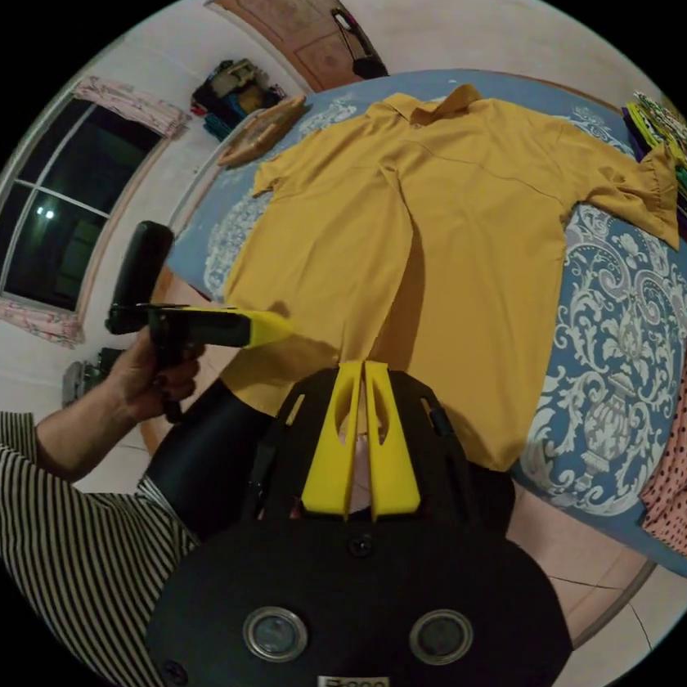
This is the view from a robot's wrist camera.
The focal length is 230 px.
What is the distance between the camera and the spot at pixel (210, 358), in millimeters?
Depth: 1953 mm.
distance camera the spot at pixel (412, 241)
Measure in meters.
Around 0.372 m.
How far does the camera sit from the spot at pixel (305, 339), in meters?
About 0.402 m from the camera.
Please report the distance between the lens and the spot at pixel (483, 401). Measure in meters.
The depth is 0.262 m.
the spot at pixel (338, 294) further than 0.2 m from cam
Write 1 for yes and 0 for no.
1
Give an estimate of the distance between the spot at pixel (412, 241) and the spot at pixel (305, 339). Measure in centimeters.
~25.4 cm
